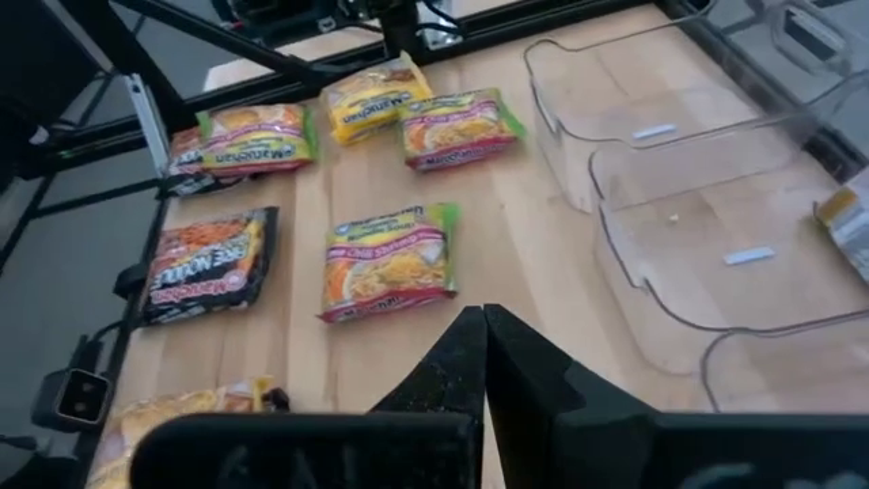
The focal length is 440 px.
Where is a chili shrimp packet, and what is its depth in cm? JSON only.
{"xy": [459, 128], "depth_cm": 49.6}
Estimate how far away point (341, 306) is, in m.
0.391
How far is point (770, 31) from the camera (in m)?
0.431
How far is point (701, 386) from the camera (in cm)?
32.4
